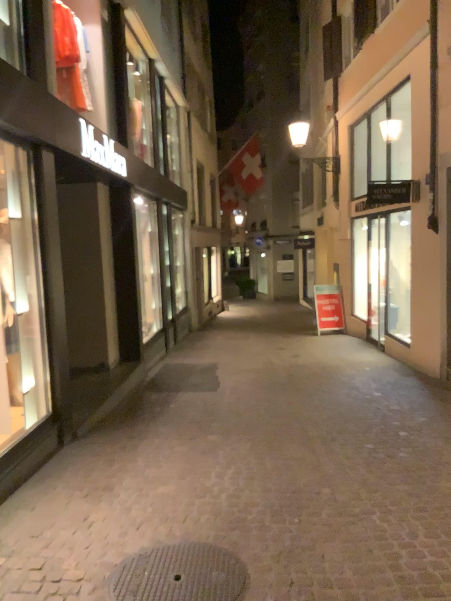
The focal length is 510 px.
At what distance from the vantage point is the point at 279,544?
2.86 m

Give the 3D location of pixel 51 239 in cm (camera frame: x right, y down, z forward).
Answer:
(-151, -47, 440)

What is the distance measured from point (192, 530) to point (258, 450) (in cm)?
137

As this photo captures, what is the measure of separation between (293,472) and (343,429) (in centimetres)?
108

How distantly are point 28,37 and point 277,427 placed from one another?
4076 mm

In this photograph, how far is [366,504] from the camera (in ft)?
10.8

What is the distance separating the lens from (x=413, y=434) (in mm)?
4527

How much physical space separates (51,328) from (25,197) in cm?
115

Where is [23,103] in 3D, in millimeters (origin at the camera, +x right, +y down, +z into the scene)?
(-1494, -1417, 3752)

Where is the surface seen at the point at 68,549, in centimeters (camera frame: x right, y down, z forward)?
(-88, 143, 283)

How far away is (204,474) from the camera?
150 inches

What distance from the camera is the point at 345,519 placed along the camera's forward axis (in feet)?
10.3

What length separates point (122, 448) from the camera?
172 inches

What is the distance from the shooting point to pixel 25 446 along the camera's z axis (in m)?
3.82

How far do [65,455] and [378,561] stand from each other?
260 centimetres

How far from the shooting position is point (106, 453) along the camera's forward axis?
426 cm

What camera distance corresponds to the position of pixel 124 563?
2703 millimetres
